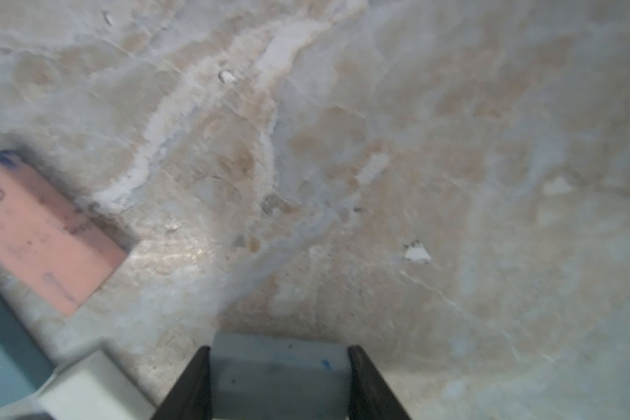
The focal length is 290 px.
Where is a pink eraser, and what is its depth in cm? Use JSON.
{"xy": [8, 210], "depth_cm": 8.3}
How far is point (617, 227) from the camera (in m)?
0.090
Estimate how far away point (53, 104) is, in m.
0.085
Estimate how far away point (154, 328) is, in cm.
10.3
